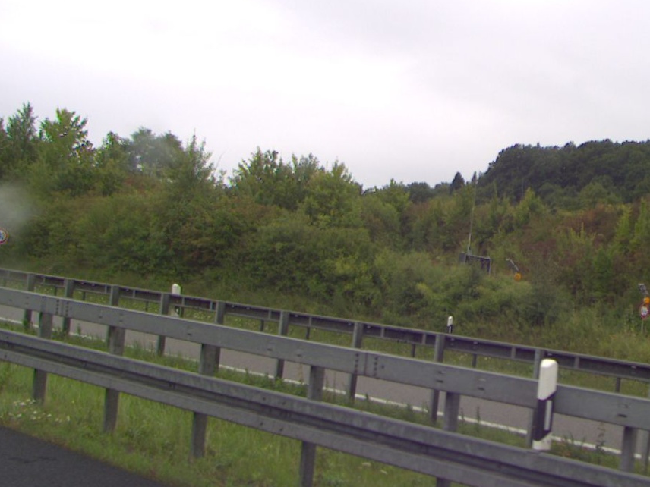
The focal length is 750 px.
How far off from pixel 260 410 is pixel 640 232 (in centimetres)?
5723

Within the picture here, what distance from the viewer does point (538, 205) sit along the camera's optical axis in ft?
241

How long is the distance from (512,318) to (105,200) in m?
23.7

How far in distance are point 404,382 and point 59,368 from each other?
3.95m

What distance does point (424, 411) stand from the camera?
32.9 ft

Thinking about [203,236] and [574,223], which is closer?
[203,236]

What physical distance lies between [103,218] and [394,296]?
58.9 feet

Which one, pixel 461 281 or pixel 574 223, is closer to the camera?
pixel 461 281

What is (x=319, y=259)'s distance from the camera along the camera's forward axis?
2943 cm

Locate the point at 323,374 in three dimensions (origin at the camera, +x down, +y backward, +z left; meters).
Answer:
(1.02, -6.10, 0.00)

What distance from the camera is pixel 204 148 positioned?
36790mm

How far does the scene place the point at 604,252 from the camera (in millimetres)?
52329

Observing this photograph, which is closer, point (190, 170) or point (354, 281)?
point (354, 281)

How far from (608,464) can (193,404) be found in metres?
4.20

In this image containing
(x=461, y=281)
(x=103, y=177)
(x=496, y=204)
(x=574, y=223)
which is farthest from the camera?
(x=496, y=204)

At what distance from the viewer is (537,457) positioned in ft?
25.3

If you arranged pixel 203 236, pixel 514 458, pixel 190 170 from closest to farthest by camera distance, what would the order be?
pixel 514 458
pixel 203 236
pixel 190 170

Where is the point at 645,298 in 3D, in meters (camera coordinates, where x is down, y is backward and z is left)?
(2.82, -39.36, -17.78)

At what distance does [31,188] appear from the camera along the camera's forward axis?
153 feet

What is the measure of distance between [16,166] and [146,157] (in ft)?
81.0

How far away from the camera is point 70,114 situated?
64.5 metres

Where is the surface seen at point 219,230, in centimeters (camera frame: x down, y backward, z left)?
(-44, -3241, 421)

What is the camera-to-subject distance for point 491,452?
308 inches
